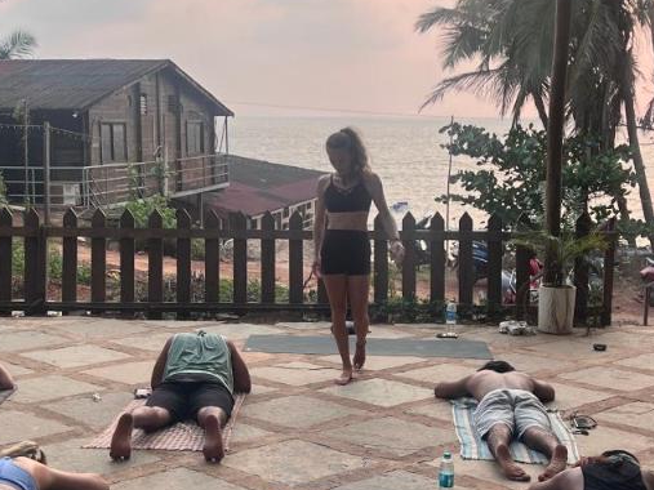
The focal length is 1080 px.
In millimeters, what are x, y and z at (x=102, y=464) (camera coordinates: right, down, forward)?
(-1131, 1111, 5407)

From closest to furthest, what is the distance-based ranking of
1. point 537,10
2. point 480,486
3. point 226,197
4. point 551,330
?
point 480,486
point 551,330
point 537,10
point 226,197

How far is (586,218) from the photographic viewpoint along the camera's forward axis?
392 inches

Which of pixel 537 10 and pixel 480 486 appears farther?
pixel 537 10

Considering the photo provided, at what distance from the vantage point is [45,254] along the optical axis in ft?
34.1

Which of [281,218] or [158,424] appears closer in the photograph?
[158,424]

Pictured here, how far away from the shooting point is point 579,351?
8.92m

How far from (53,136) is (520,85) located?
1421 centimetres

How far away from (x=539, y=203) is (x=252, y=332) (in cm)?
354

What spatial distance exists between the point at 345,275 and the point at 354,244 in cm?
23

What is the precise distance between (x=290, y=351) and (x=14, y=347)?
86.3 inches

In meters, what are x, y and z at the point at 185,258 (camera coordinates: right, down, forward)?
(-1.37, 0.14, 10.41)

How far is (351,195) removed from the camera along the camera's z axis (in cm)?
746

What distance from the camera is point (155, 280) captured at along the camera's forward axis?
34.2ft

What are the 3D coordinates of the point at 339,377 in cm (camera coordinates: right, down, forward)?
(9, 94, 764)

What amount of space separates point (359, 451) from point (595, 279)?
510cm

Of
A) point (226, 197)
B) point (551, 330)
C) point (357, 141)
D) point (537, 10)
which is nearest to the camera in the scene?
point (357, 141)

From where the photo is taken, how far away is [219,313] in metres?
10.5

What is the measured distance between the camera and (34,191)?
29.8 m

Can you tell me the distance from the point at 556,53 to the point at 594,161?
189 centimetres

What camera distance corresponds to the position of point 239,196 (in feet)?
127

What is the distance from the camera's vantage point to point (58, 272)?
74.3ft

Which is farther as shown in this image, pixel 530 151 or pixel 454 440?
pixel 530 151
